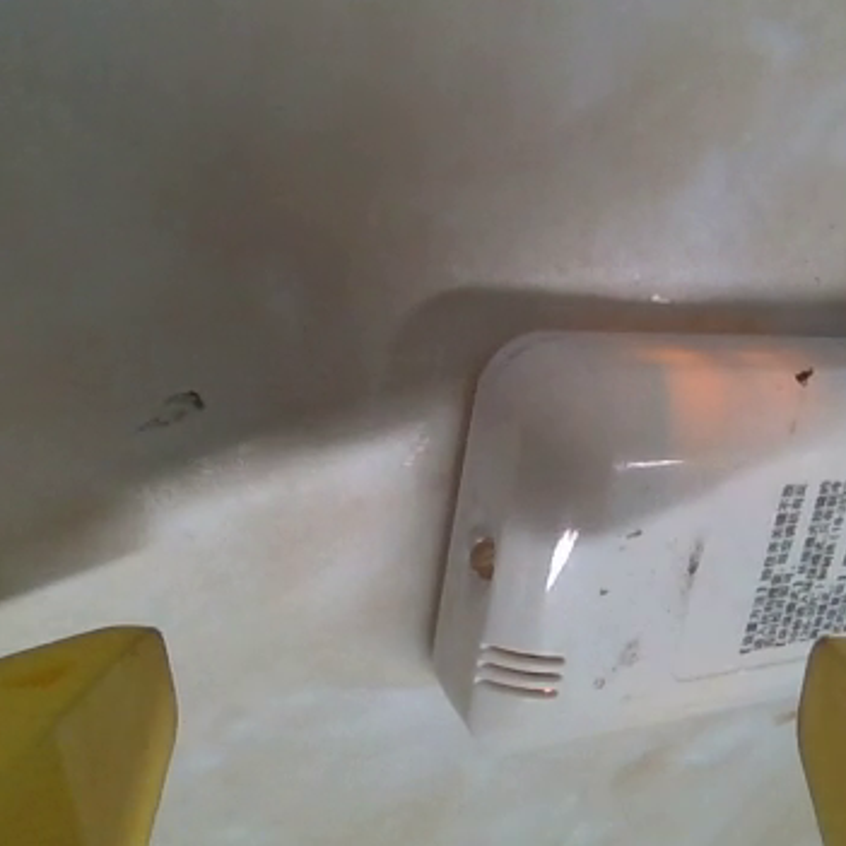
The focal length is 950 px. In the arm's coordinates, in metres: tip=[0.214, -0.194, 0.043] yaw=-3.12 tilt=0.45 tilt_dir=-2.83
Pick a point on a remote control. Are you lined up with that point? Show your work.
Remote control: pixel (762, 519)
Where the gripper would land: (384, 530)
Gap right in the picture: about 0.044 m
Gap up in the picture: about 0.001 m
Picture right, in the arm's axes = (cos(yaw), sin(yaw)) = (cos(-3.12), sin(-3.12)) = (-1.000, -0.022)
Picture up, in the arm's axes = (-sin(yaw), cos(yaw)) = (0.022, -1.000)
Move = gap right * picture right + gap up * picture up = 0.044 * (-1.000, -0.022) + 0.001 * (0.022, -1.000) = (-0.044, -0.002) m
Target = tip + move = (0.214, -0.194) + (-0.044, -0.002) = (0.170, -0.196) m
Distance to move = sqrt((-0.044)^2 + (-0.002)^2) = 0.044 m
Lined up (within 0.02 m)? 0.044 >= 0.02, so no
